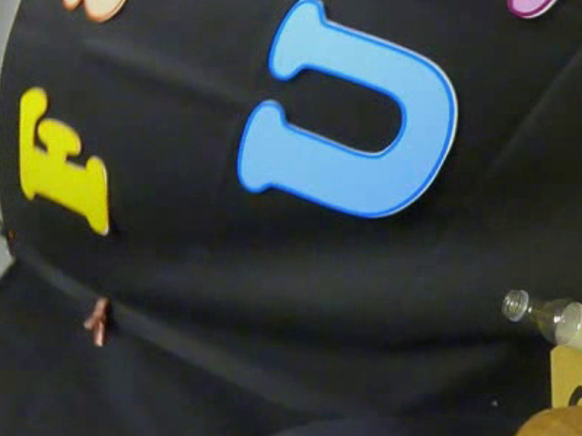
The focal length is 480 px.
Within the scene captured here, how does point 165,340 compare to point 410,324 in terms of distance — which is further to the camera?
point 165,340

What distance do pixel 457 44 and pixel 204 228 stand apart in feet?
1.800

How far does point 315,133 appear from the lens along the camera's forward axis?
0.669 meters

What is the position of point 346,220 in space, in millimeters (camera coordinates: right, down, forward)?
(86, 6, 720)

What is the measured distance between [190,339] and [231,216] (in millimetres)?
409

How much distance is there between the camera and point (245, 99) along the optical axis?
0.691 m

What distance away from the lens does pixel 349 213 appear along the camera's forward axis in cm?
71.1

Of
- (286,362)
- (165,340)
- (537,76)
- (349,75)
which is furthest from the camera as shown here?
(165,340)

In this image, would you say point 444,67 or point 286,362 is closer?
point 444,67

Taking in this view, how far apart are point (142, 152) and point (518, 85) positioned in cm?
64.4

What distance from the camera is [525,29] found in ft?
1.575

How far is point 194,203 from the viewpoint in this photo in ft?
2.756

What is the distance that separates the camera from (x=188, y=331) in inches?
41.22

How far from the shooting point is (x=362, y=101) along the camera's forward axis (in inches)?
24.20

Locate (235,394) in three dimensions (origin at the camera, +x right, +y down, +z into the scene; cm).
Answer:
(-16.0, 43.0, 100.8)

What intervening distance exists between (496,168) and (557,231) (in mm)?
142

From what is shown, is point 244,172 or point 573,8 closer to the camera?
point 573,8

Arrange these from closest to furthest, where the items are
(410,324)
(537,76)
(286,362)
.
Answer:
(537,76) → (410,324) → (286,362)

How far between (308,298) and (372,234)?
0.632ft

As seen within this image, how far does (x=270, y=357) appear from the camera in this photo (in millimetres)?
972

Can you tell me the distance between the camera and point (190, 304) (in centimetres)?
98.7

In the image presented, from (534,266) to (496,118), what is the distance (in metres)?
0.266

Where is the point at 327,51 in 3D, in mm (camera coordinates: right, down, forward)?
(27, -250, 601)
